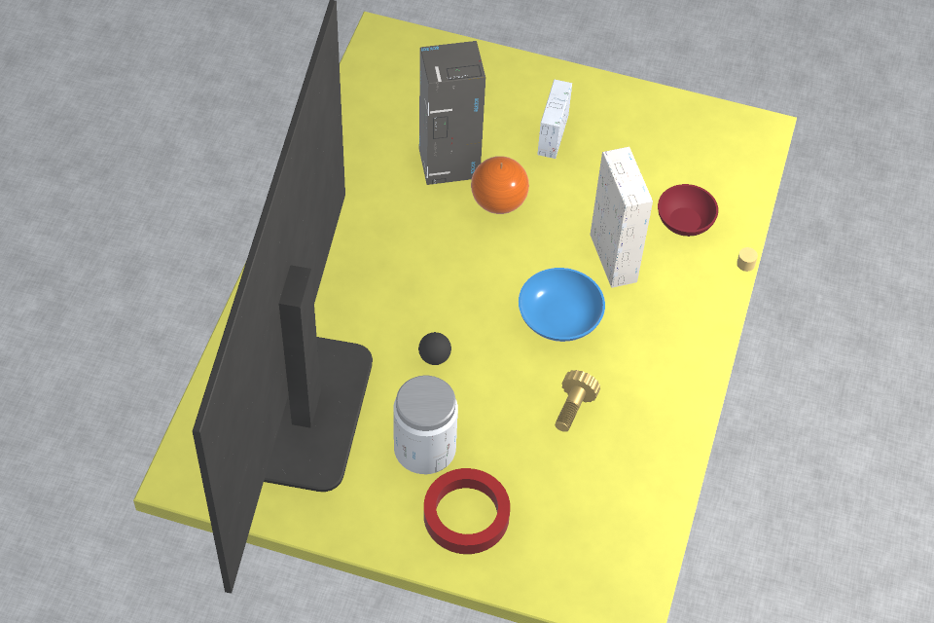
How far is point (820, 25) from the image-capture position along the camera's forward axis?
3611 mm

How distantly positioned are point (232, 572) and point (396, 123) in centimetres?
78.9

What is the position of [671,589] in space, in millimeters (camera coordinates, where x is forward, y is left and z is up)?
(2064, -247, -335)

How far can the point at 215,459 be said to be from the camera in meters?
1.752

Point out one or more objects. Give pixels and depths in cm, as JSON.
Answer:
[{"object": "bowl", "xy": [561, 304], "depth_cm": 229.0}, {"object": "box", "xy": [621, 216], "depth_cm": 219.1}]

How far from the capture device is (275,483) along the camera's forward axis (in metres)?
2.124

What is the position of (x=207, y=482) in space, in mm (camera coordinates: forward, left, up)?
(1744, 264, -174)

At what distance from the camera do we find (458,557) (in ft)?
6.822

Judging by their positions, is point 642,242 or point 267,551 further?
point 267,551

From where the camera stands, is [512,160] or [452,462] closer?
[452,462]

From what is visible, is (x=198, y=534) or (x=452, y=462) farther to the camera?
(x=198, y=534)

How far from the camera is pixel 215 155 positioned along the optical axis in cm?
336.5

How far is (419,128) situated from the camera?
7.848 ft

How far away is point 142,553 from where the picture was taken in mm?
2876

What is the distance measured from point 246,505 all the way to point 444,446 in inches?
10.48

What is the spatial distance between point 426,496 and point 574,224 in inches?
19.09

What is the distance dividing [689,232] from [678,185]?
0.081 m

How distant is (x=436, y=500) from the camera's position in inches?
82.47
